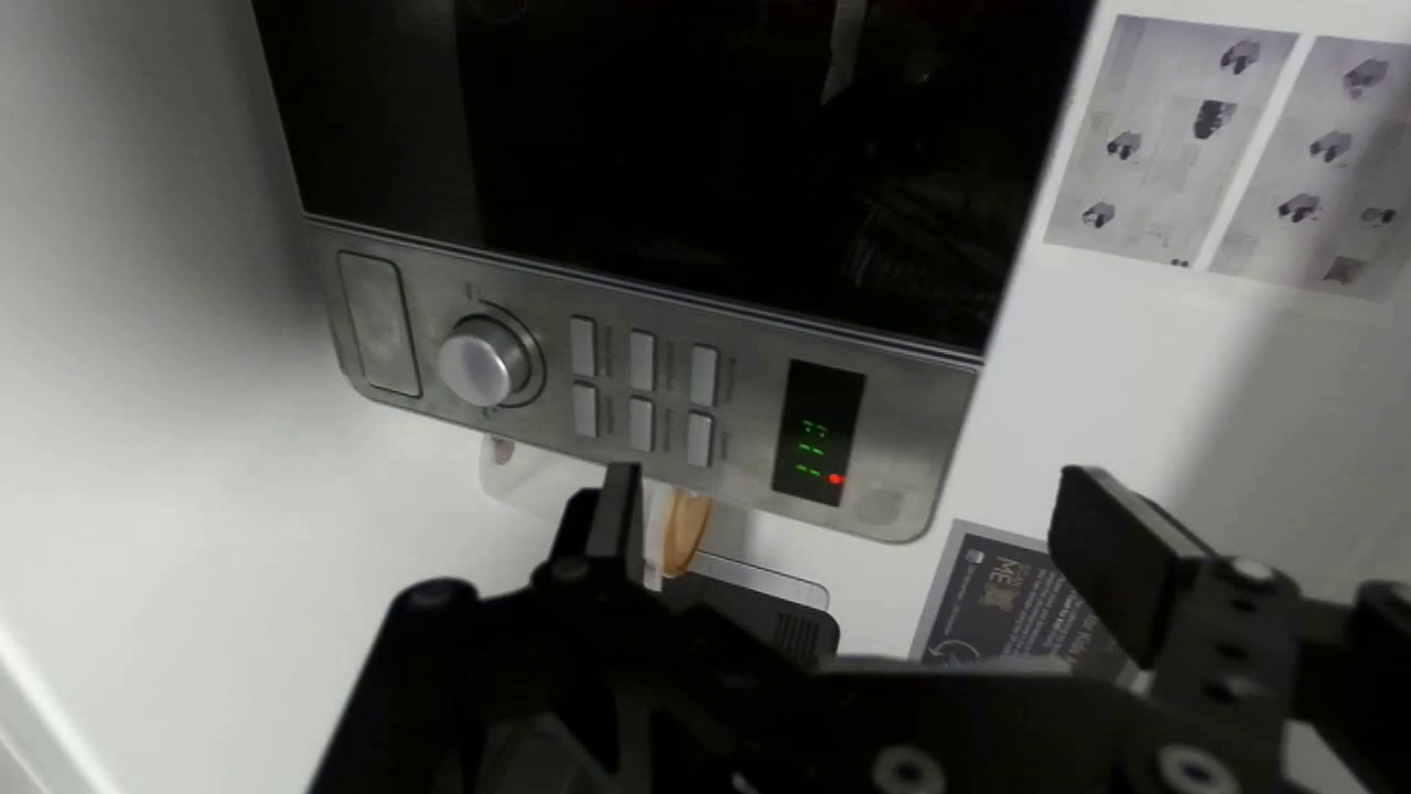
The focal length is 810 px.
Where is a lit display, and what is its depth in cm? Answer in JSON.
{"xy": [818, 432], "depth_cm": 26.0}
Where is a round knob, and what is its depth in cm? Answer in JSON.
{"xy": [482, 363], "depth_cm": 28.3}
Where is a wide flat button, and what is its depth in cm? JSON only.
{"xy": [381, 324], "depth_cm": 30.5}
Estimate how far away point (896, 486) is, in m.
0.260
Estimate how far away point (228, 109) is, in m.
0.278
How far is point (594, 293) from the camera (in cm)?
26.1
